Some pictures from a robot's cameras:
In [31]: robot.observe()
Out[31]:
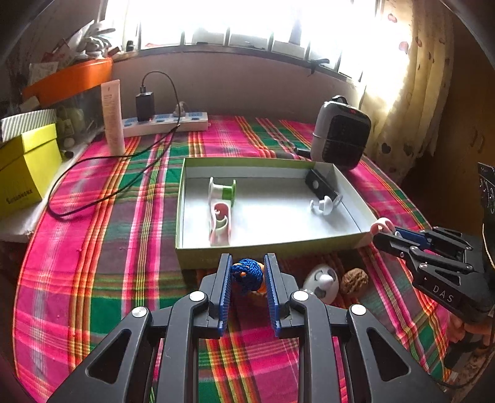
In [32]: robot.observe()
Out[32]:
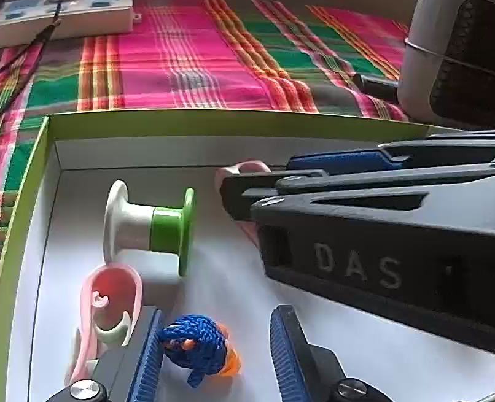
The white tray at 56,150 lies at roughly 163 millimeters from the camera.
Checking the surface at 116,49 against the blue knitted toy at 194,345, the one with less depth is the blue knitted toy at 194,345.
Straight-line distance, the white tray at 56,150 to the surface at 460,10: 261 millimeters.
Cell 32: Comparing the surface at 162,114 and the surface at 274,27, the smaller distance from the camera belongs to the surface at 162,114.
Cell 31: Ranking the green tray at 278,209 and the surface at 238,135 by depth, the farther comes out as the surface at 238,135.
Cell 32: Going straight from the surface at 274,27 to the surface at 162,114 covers 256 millimeters.
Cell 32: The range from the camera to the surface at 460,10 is 202 millimeters.
